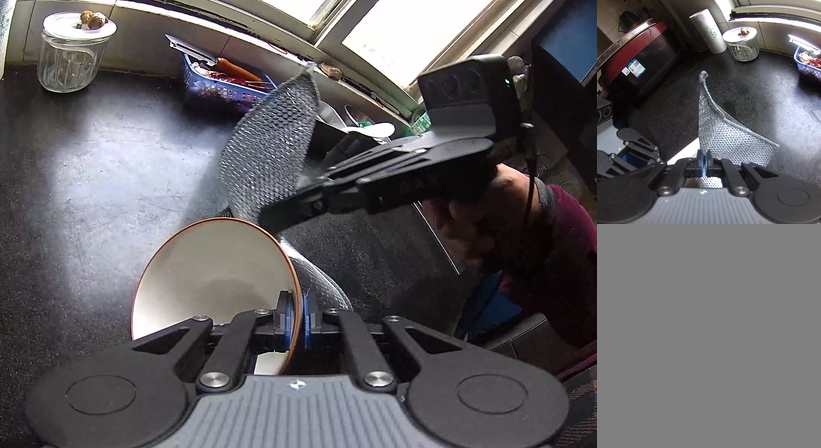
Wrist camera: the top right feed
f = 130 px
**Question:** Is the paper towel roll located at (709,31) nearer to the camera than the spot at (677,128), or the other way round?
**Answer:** the spot at (677,128)

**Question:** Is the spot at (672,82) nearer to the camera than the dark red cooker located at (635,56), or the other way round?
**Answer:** the dark red cooker located at (635,56)

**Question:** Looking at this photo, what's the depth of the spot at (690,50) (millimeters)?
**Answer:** about 591mm

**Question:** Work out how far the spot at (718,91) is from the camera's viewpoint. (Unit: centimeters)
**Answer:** about 33.7cm

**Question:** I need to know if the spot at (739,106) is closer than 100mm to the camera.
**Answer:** no

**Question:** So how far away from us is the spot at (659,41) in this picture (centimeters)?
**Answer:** about 40.1cm

